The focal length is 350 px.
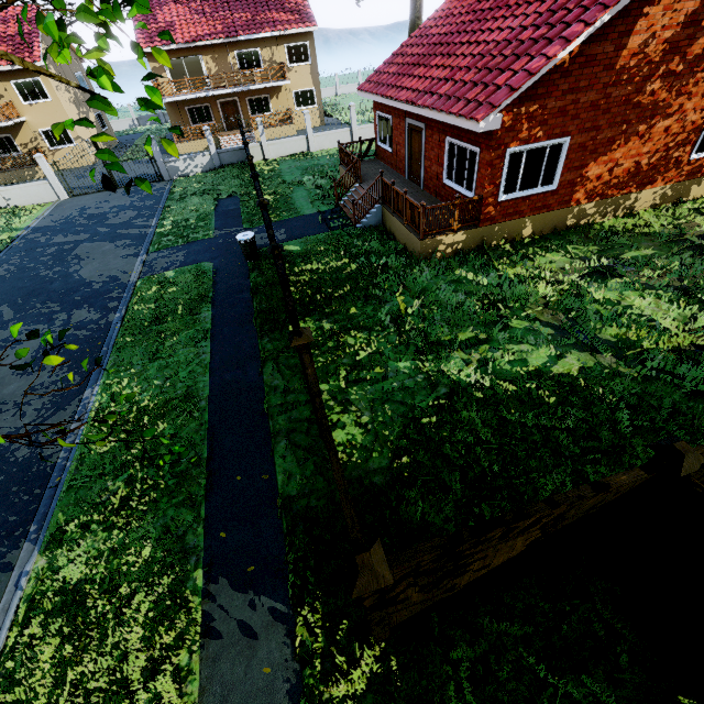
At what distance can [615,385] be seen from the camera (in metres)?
6.86

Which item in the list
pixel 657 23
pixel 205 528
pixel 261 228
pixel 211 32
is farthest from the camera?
pixel 211 32

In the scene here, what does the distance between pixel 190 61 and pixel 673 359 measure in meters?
42.1

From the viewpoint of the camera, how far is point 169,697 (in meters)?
4.27

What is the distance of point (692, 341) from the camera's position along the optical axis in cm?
766

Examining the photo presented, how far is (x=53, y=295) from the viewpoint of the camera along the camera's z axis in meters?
12.6

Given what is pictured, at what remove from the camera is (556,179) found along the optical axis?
10.7 meters

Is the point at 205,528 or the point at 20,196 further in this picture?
the point at 20,196

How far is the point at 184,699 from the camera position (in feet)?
13.9

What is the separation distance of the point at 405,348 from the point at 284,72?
3005 cm

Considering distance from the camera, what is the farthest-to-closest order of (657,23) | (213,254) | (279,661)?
(213,254) > (657,23) > (279,661)

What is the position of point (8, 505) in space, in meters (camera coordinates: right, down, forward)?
(-6.40, 2.86, 6.55)

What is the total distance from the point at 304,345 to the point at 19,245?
19.8 meters

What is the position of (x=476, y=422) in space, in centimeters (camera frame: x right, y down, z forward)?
(229, 130, 647)

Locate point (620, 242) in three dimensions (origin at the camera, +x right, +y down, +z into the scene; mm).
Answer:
(8363, -3403, 10945)

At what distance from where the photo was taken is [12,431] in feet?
26.0

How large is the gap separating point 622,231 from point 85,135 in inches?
1521

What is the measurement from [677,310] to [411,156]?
1068 centimetres

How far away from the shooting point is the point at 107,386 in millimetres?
8727

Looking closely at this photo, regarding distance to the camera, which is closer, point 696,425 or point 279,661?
point 279,661

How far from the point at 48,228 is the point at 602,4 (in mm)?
23795

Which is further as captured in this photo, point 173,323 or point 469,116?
point 173,323

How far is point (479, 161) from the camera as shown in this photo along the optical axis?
33.4ft
